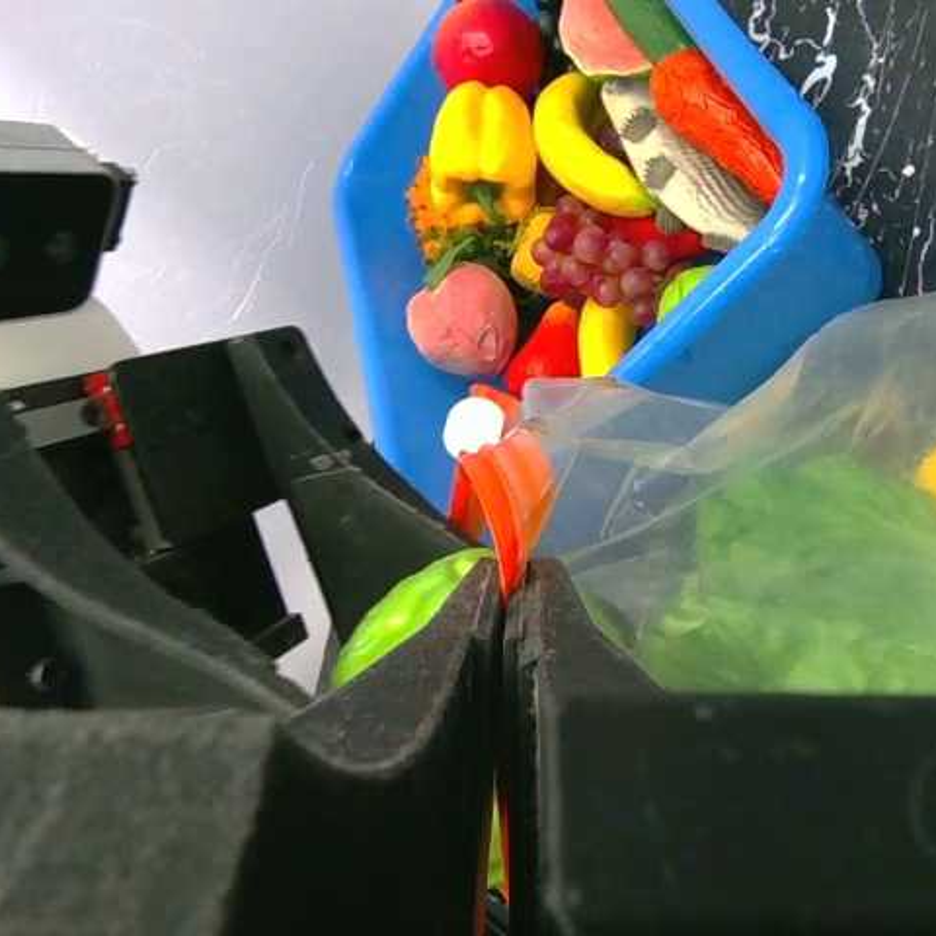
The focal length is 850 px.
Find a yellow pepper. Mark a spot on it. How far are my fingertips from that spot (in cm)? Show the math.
Where the fingertips would meet: pixel (509, 574), depth ≈ 14.9 cm
Yellow pepper: pixel (484, 155), depth ≈ 52.3 cm
Ahead = object depth - fingertip depth = 52.3 - 14.9 = 37.4 cm
Right of the fingertips ≈ -3.7 cm
Down from the fingertips ≈ -21.7 cm
Total distance = sqrt(ahead^2 + right^2 + down^2) = sqrt(37.4^2 + (-3.7)^2 + (-21.7)^2) = 43.4 cm
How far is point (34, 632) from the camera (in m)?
0.180
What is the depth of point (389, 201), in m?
0.667
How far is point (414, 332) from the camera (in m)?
0.553
